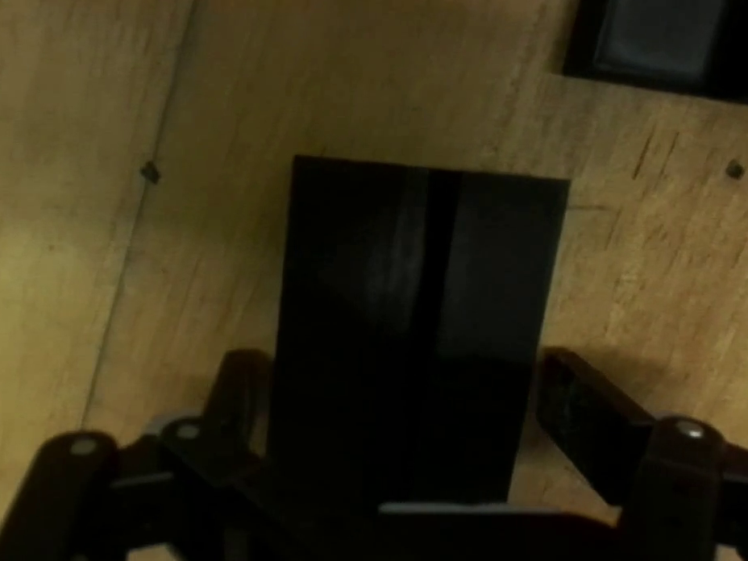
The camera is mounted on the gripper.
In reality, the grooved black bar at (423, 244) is 65 millimetres wide.
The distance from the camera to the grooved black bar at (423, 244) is 142 millimetres.
